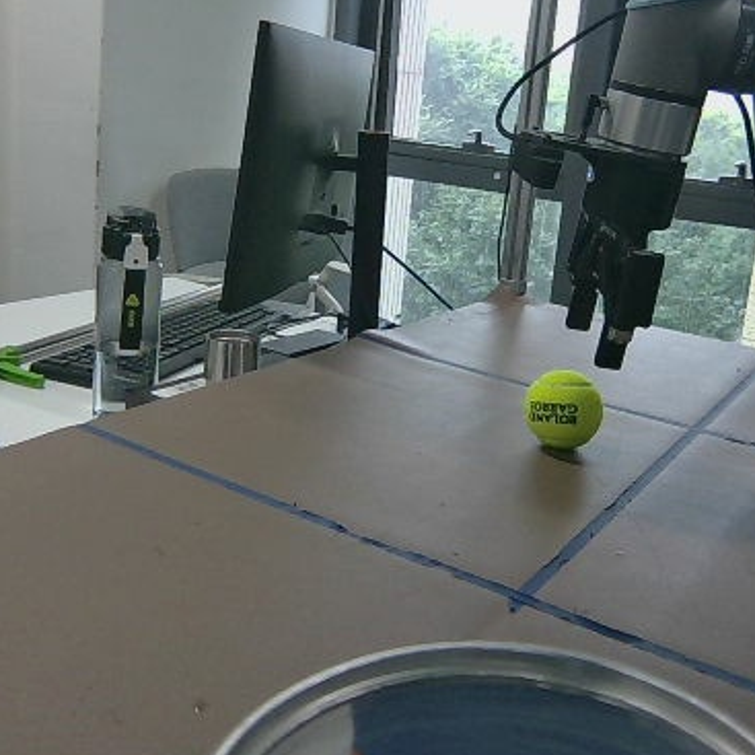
**Question:** What gripper opening do I need for the ball, in centimeters? Round it. Don't use digits.
**Answer:** six centimetres

